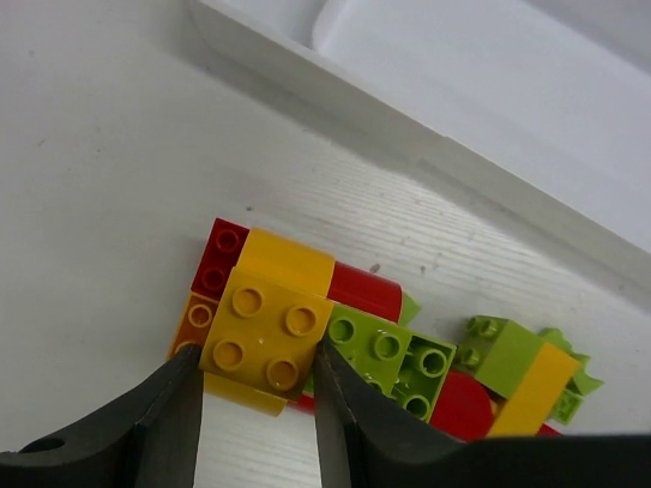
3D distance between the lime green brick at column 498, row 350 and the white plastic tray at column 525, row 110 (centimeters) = 12.4
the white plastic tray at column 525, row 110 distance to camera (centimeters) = 23.8
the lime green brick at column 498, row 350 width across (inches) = 1.3
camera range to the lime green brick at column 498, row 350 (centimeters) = 21.2
